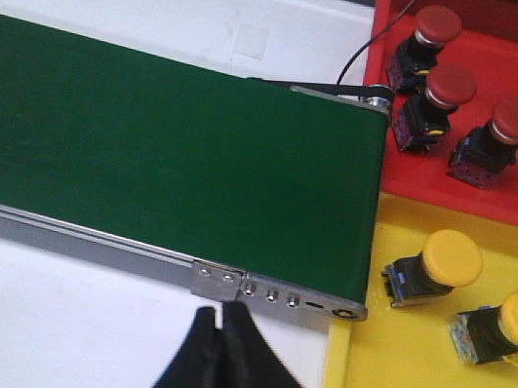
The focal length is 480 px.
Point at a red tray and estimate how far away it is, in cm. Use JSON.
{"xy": [498, 60], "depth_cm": 48.6}
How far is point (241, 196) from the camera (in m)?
0.322
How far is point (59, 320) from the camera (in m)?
0.346
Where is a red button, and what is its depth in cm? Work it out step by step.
Position in the image: (438, 22)
Edges: (417, 24), (460, 24)
Size in the image = 460 - 417 = 43 px
True size ≈ 3.5 cm
Depth = focal length * true size / size in the image = 480 * 3.5 / 43 = 39.1 cm
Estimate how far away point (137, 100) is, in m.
0.347
